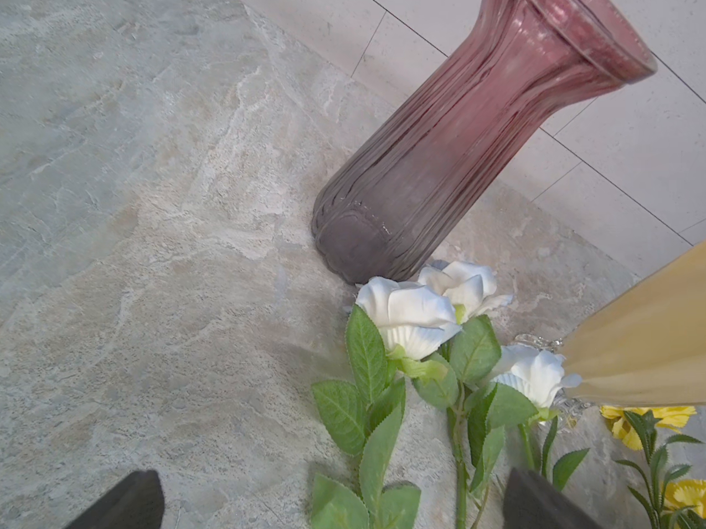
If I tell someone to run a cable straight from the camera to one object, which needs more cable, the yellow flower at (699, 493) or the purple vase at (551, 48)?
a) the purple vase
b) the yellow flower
b) the yellow flower
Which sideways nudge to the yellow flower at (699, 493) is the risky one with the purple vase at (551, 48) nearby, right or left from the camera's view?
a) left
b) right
a) left
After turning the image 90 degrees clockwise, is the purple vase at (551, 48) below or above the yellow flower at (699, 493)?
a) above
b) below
a) above
